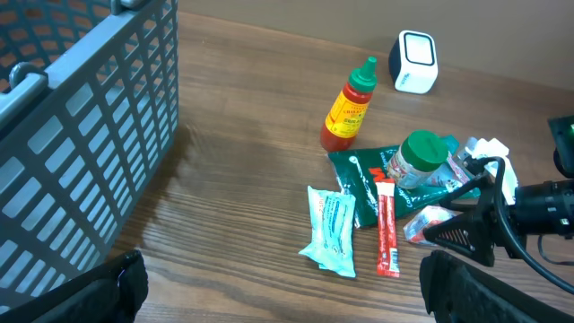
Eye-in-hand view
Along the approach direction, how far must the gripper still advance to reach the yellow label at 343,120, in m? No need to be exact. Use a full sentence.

To be level with the yellow label at 343,120, the gripper must still advance 0.38 metres.

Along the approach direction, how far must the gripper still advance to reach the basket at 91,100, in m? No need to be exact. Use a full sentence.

To be level with the basket at 91,100, the gripper must still advance 0.14 metres.

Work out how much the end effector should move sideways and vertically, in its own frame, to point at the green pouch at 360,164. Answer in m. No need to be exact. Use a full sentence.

In the gripper frame, pointing the fingers straight at the green pouch at 360,164 calls for a shift of 0.12 metres right and 0.15 metres down.

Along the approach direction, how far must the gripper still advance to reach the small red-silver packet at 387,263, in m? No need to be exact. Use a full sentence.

To be level with the small red-silver packet at 387,263, the gripper must still advance 0.24 metres.

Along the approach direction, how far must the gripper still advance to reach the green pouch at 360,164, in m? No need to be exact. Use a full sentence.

To be level with the green pouch at 360,164, the gripper must still advance 0.38 metres.

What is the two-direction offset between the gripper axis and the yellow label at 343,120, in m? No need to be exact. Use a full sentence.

The in-plane displacement from the gripper axis to the yellow label at 343,120 amounts to 0.09 metres right and 0.07 metres down.

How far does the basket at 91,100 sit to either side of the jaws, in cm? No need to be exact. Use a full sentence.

For the fingers to line up with the basket at 91,100, the hand should shift 15 centimetres left.

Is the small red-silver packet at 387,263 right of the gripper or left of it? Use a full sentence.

In this image, the small red-silver packet at 387,263 sits on the gripper's right.

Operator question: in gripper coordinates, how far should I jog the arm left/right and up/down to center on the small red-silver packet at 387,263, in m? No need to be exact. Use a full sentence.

The in-plane displacement from the gripper axis to the small red-silver packet at 387,263 amounts to 0.14 metres right and 0.24 metres down.

